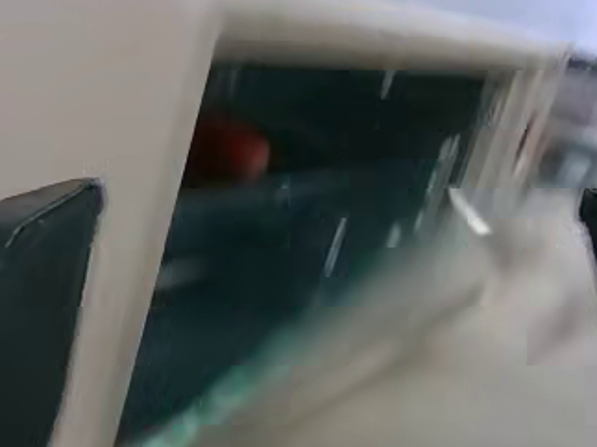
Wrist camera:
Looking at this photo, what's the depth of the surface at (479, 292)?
51.8 cm, roughly.
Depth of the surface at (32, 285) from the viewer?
It's 7.6 cm away.
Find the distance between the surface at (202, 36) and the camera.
Around 15.4 cm.
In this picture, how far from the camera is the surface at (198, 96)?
Looks like 16.3 cm.
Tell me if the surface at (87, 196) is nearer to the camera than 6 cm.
no
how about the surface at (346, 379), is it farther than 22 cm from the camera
yes
